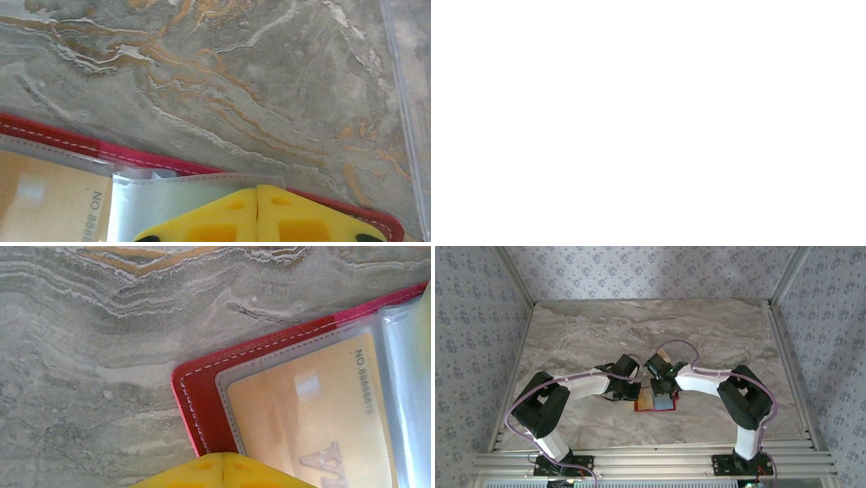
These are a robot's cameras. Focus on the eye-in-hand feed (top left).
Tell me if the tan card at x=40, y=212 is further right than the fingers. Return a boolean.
False

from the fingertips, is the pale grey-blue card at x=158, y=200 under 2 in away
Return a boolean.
True

